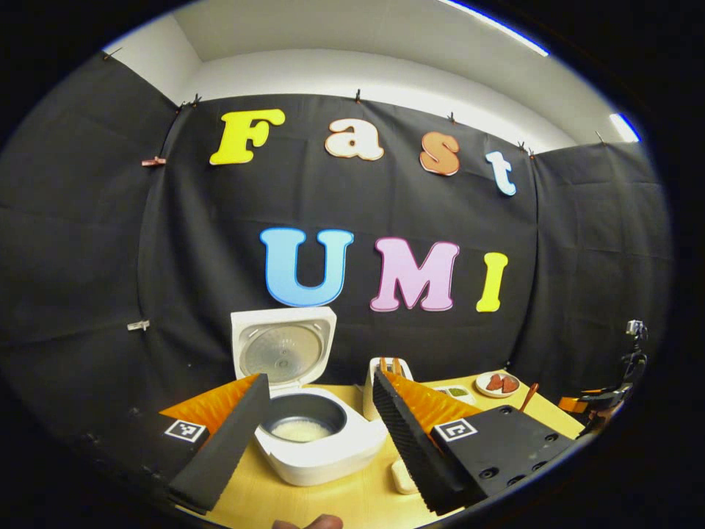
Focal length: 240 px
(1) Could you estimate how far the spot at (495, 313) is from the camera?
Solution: 91.2 cm from the camera.
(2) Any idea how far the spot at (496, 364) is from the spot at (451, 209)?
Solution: approx 87.7 cm
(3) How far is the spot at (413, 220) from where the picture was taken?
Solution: Roughly 84.8 cm.
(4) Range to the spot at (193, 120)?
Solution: Depth: 69.2 cm.
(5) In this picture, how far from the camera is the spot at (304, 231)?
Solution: I'd say 79.8 cm.
